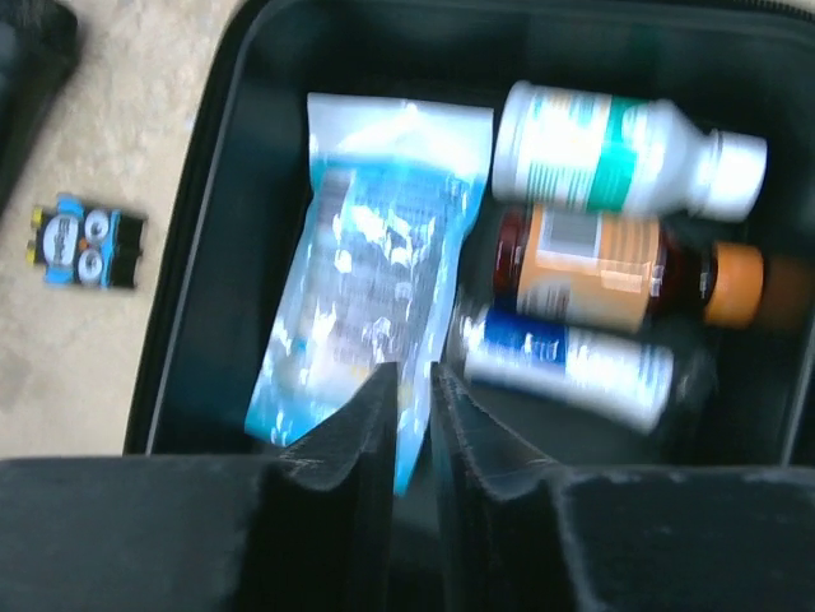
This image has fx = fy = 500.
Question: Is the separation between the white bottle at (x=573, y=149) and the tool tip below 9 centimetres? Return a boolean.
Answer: False

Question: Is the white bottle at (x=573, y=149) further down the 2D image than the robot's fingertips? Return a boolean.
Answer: False.

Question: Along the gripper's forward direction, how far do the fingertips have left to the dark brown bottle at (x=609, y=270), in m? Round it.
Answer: 0.05 metres along the approach axis.

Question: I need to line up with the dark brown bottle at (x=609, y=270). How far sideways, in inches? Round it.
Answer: Maybe 3 inches right.

